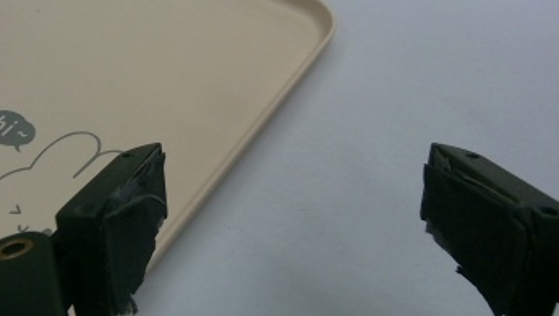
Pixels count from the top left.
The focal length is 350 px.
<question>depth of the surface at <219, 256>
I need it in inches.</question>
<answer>6 inches</answer>
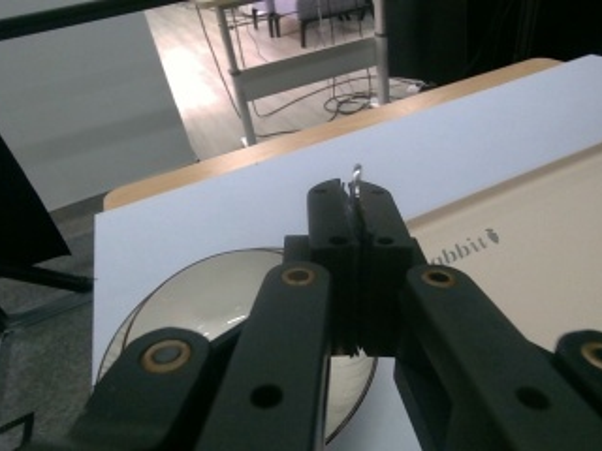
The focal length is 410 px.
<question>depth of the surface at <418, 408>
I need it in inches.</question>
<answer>3 inches</answer>
